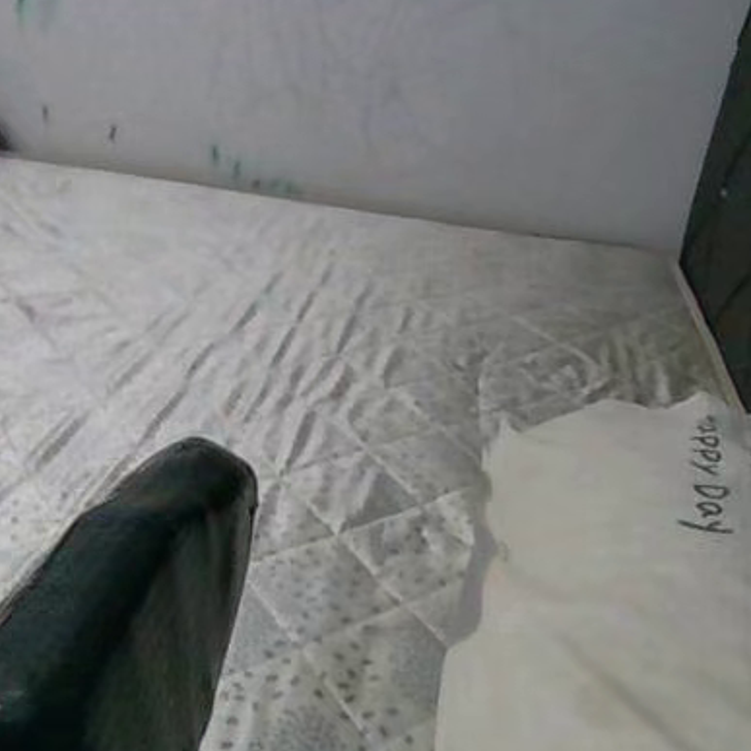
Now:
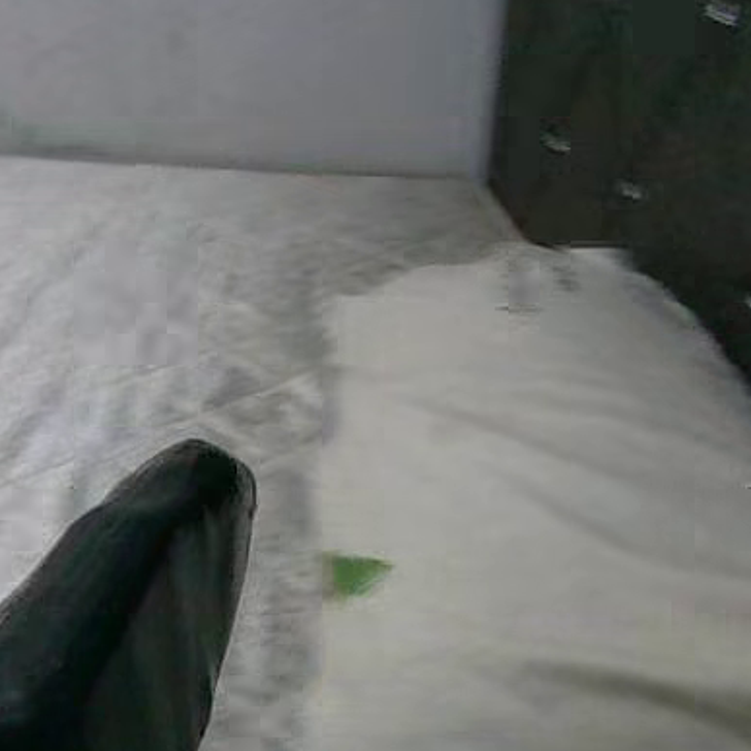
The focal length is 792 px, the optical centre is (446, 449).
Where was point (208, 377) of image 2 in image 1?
[353, 484]
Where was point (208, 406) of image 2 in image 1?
[348, 524]
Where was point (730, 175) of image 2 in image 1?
out of view
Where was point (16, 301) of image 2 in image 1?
[187, 363]
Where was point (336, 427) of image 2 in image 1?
[471, 628]
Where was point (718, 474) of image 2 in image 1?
out of view
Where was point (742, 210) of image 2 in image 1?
out of view
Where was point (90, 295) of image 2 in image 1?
[256, 364]
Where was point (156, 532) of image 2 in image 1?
on the gripper
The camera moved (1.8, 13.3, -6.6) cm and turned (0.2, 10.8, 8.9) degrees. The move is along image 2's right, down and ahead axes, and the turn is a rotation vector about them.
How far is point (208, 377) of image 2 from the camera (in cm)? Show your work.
Match in image 1: (353, 484)
Lens distortion: small
Without the rotation = (353, 484) rotated by (-0.2, -10.8, -8.9) degrees = (204, 515)
Disparity in y = 515 - 377 = 138 px
Pixels from centre = 515 - 449 = 66 px
Depth = (focal length · move down - pixels from centre · move ahead) / disparity = (792 · 13.3 - 66 · (-6.6)) / 138 = (10533.6 - (-435.6)) / 138 = 10969.2 / 138 = 79.5 cm
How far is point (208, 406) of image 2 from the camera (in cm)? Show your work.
Match in image 1: (348, 524)
Lens distortion: small
Without the rotation = (348, 524) rotated by (-0.2, -10.8, -8.9) degrees = (205, 557)
Disparity in y = 557 - 406 = 151 px
Pixels from centre = 557 - 449 = 108 px
Depth = (focal length · move down - pixels from centre · move ahead) / disparity = (792 · 13.3 - 108 · (-6.6)) / 151 = (10533.6 - (-712.8)) / 151 = 11246.4 / 151 = 74.5 cm
